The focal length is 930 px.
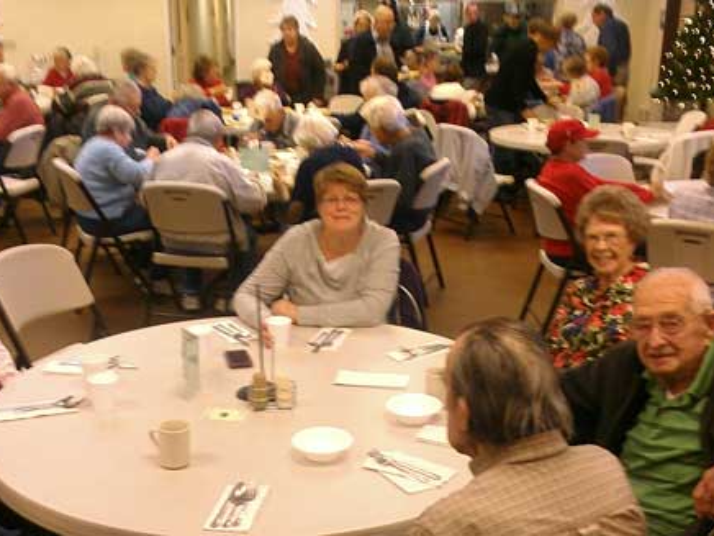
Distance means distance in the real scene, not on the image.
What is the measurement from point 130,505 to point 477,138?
5.26 m

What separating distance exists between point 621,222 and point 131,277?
152 inches

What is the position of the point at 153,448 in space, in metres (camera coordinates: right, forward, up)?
(-0.47, 2.16, -0.42)

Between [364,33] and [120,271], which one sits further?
[364,33]

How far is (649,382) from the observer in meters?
2.32

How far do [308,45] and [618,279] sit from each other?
6879mm

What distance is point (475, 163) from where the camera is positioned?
6872mm

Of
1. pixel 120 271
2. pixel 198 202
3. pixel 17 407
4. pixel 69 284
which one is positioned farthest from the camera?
pixel 120 271

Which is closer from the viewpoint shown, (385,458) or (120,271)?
(385,458)

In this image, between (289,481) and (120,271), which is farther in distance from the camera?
(120,271)

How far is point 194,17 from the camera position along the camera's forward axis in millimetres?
12854

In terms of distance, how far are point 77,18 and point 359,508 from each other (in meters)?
10.6

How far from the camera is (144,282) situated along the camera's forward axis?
5.40 metres

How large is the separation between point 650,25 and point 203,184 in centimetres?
884

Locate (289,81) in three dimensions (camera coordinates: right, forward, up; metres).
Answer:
(-0.68, 9.36, 1.88)

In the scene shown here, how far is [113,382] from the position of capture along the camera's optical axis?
232 centimetres

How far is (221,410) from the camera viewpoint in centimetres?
237

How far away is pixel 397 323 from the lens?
11.2ft

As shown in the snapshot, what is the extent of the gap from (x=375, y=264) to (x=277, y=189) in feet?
7.24

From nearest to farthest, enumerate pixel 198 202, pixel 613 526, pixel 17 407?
1. pixel 613 526
2. pixel 17 407
3. pixel 198 202

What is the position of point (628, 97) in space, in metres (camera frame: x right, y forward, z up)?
(3.50, 12.10, 2.20)

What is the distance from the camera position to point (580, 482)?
1562 mm

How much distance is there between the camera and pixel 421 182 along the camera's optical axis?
17.5 ft
